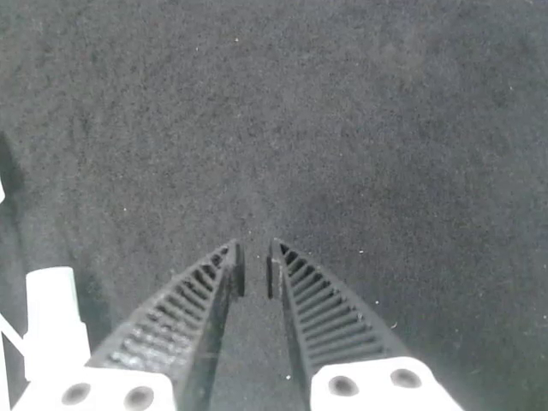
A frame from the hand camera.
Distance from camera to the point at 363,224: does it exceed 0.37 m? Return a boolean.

False

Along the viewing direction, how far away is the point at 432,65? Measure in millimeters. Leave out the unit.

194

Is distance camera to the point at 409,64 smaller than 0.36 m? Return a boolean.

True

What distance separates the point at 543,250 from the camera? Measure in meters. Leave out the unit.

0.17

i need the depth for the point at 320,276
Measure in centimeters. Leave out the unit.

11

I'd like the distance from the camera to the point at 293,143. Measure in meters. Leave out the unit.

0.19

